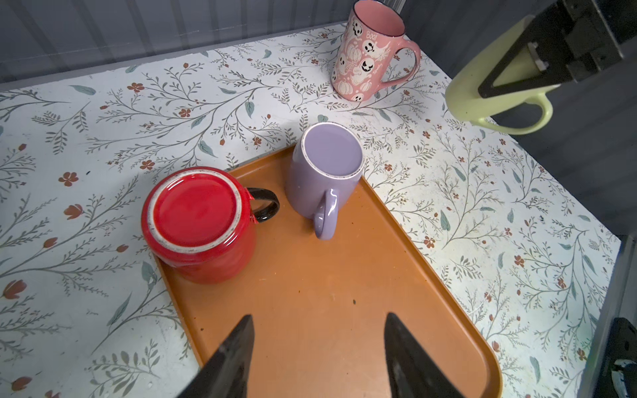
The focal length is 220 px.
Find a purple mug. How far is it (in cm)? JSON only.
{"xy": [326, 169], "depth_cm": 23.1}
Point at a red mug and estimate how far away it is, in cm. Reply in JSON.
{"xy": [200, 219], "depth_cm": 18.2}
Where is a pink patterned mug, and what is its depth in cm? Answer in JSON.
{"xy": [372, 37], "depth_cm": 31.9}
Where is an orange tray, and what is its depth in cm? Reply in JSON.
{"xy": [319, 292], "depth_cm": 26.0}
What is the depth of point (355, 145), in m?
0.255
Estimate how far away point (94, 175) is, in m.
0.256
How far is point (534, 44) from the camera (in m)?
0.214
